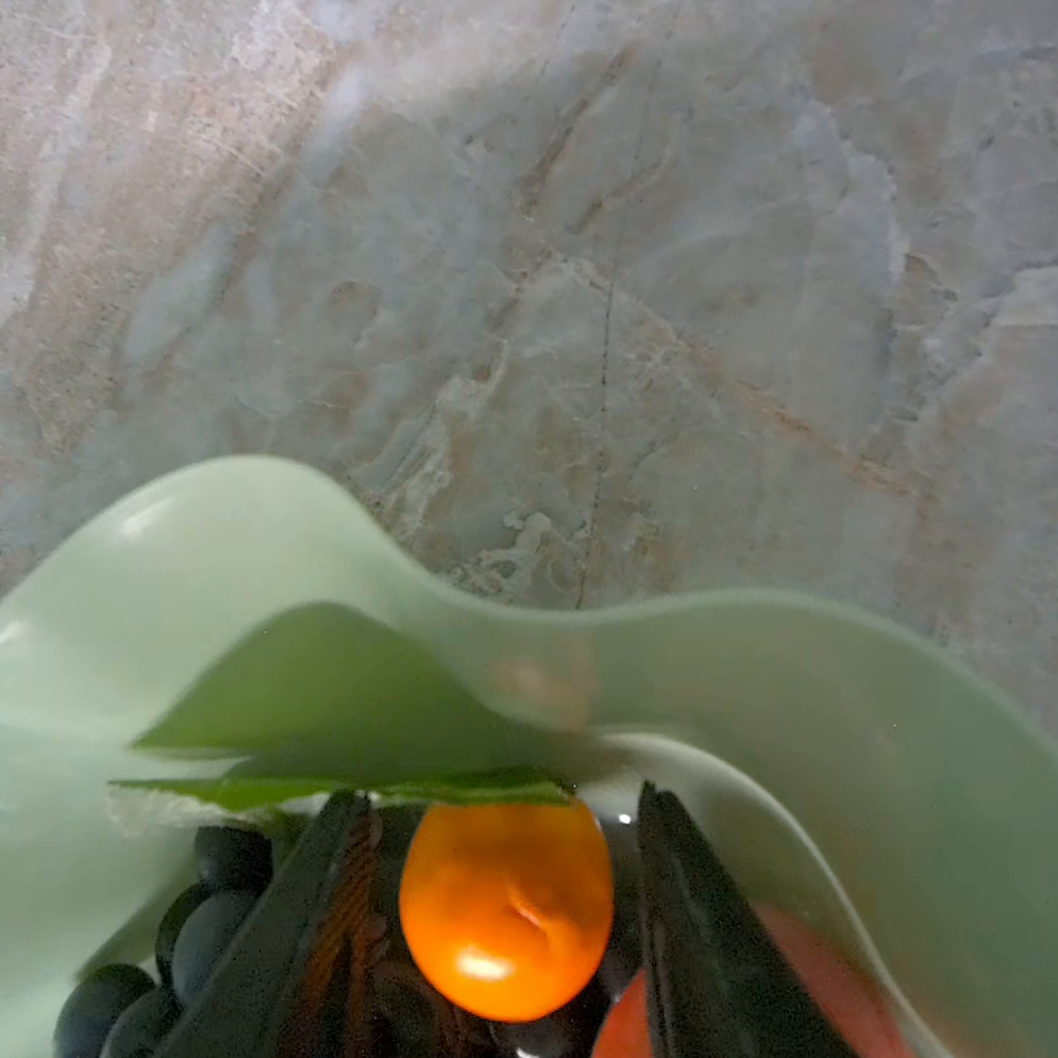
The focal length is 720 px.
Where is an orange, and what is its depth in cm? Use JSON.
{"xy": [506, 894], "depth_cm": 10.1}
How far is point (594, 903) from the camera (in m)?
0.102
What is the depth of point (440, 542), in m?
0.142
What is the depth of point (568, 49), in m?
0.128
